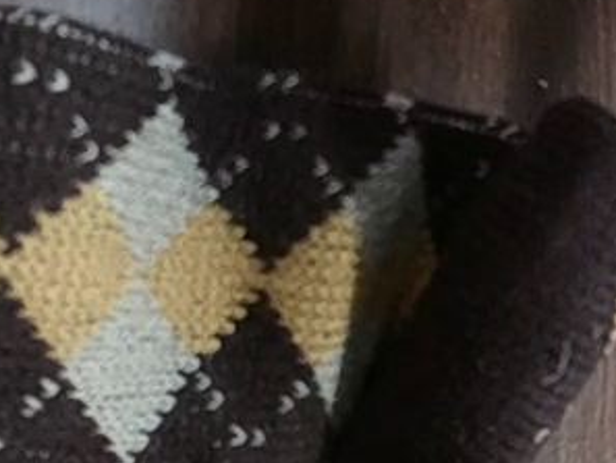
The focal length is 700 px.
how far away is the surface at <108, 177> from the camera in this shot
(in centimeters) Looks like 6.3 centimeters.
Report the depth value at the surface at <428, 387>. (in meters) About 0.077 meters.
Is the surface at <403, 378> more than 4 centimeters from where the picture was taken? Yes
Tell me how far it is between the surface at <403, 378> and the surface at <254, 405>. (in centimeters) Looks like 1.8 centimeters.
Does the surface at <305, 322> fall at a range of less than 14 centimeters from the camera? Yes
